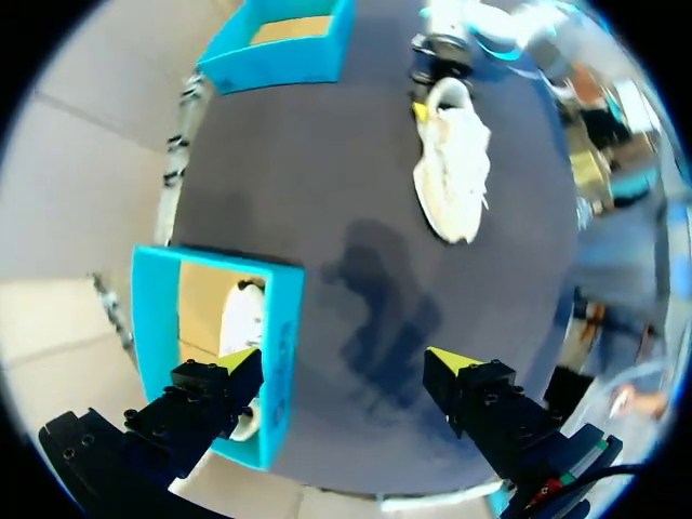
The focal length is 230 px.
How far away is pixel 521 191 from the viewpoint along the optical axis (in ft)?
1.170

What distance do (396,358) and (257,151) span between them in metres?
0.481

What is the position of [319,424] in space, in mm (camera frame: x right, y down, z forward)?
(-52, 338, 399)

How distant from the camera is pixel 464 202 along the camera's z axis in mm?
298

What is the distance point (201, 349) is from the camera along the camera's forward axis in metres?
0.410

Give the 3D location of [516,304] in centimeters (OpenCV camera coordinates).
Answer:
(34.9, 8.0, 36.3)

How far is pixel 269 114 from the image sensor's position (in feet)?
1.299

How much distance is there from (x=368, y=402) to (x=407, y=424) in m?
0.108

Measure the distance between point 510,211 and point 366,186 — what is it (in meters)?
0.298

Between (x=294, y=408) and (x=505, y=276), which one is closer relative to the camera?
(x=505, y=276)

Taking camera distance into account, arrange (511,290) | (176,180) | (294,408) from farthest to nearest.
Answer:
(176,180)
(294,408)
(511,290)

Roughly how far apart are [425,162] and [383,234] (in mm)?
143

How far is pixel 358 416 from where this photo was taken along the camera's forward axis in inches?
15.44

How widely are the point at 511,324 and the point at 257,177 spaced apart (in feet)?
1.931

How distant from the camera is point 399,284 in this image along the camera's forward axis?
382mm

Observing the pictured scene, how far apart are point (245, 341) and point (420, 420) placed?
0.381 m

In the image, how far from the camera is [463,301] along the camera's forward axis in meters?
0.374

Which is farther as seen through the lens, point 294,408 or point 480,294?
point 294,408

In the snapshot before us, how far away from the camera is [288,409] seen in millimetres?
396

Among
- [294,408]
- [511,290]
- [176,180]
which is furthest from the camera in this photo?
[176,180]

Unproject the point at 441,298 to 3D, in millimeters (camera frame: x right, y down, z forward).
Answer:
(173, 60, 377)

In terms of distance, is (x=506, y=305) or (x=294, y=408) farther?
(x=294, y=408)

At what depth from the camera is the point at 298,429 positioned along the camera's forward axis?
0.402 m
